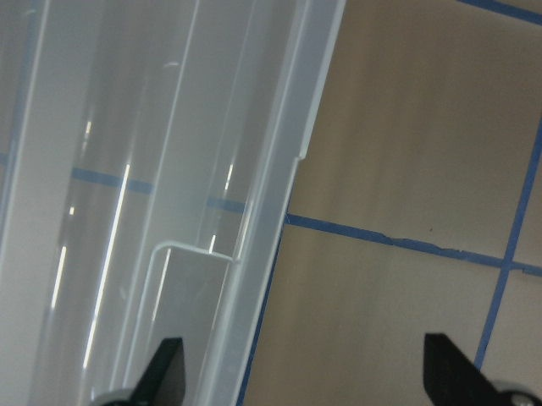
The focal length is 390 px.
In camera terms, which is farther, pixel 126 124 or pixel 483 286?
pixel 483 286

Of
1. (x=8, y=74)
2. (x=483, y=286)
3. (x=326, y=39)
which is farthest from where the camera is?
(x=483, y=286)

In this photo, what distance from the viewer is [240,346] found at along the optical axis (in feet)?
0.685

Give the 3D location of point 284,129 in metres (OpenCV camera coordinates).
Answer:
(0.004, -0.033, 0.185)

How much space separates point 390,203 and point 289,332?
0.164 metres

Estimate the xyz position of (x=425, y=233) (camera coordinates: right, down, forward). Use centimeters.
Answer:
(14.9, 3.3, 39.1)

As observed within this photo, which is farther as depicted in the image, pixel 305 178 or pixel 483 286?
pixel 483 286

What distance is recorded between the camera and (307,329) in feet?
1.292

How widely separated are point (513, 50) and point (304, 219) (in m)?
0.259

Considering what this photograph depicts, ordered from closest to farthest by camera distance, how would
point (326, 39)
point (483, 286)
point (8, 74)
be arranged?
point (326, 39)
point (8, 74)
point (483, 286)

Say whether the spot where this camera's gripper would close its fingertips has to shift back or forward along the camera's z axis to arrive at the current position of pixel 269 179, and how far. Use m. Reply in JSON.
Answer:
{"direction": "forward", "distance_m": 0.035}

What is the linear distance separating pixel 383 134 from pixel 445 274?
0.157m

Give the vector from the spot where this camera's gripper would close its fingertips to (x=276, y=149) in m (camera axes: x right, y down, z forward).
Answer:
(-0.011, -0.085, 0.028)

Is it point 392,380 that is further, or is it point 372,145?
point 392,380

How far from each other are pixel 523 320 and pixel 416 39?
31.0cm

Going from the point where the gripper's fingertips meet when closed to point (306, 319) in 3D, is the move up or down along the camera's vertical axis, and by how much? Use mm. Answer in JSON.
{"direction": "down", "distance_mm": 59}

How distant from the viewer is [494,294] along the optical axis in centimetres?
40.4

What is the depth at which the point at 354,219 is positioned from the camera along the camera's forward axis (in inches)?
15.11

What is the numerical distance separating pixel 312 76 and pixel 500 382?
0.415m

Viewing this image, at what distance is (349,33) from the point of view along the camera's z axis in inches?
14.23

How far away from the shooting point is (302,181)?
37.5 cm

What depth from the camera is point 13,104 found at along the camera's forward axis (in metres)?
0.348

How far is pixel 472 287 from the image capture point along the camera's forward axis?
402mm

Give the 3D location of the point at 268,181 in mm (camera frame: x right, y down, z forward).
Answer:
(-4, -9, 193)

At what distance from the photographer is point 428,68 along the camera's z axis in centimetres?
37.1

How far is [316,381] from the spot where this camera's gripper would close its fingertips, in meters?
0.275

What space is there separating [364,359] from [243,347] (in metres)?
0.237
